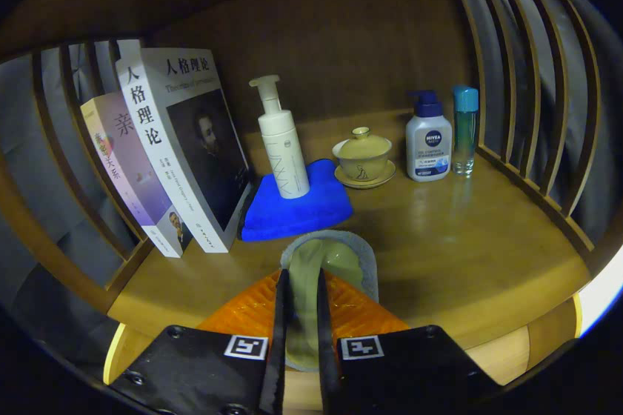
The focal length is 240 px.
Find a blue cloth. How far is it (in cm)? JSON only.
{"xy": [280, 217], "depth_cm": 27.4}
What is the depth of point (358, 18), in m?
0.275
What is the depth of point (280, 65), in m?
0.325
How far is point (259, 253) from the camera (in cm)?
25.2
